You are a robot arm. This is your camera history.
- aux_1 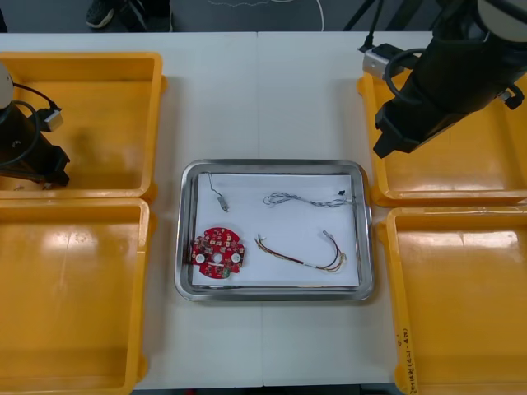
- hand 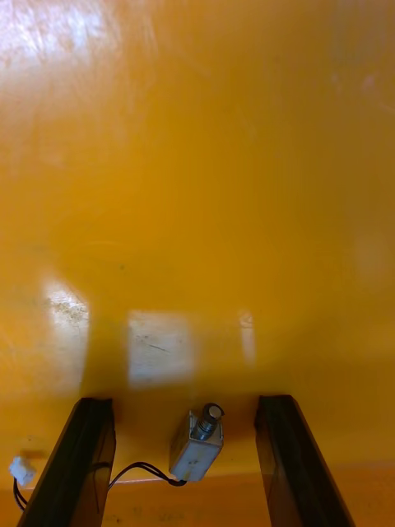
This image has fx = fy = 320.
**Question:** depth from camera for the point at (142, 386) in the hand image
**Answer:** 9.3 cm

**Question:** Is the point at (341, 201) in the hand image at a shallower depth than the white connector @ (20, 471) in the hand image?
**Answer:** yes

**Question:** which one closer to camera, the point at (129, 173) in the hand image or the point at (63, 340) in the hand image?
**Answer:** the point at (129, 173) in the hand image

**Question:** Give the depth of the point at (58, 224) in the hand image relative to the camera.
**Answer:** 6.7 cm

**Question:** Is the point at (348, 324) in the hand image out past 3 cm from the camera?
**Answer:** yes

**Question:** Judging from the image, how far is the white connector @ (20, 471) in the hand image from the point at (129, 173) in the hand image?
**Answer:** 11.2 cm

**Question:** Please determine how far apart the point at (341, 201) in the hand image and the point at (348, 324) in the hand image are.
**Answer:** 3.4 cm

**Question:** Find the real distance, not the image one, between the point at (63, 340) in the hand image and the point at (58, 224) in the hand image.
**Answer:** 3.4 cm

